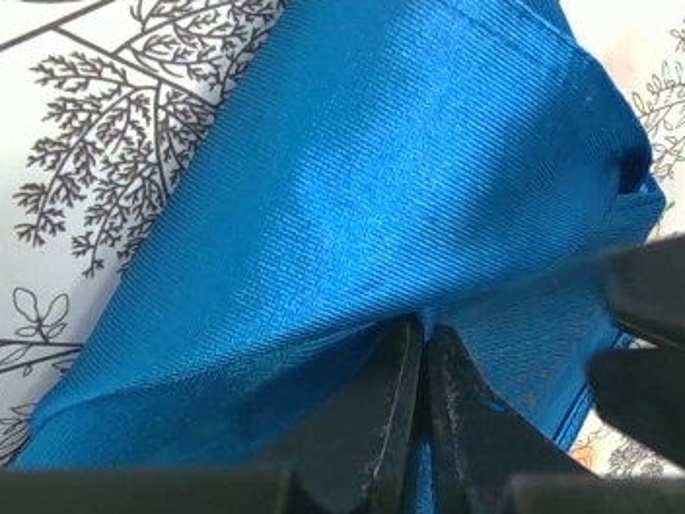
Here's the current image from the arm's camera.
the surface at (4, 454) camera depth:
11.6 centimeters
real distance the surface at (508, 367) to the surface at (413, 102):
7.4 centimeters
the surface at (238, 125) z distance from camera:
10.8 centimeters
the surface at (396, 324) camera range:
13.6 centimeters
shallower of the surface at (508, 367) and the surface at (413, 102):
the surface at (413, 102)
